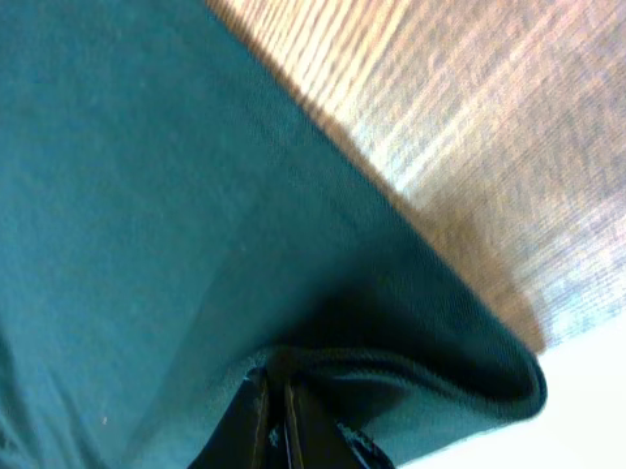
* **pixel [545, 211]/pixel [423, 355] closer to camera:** Pixel [545, 211]
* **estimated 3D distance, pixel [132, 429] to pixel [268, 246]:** 8.4 inches
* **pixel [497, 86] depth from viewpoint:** 4.5 inches
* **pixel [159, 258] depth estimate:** 8.2 inches
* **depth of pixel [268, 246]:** 6.7 inches
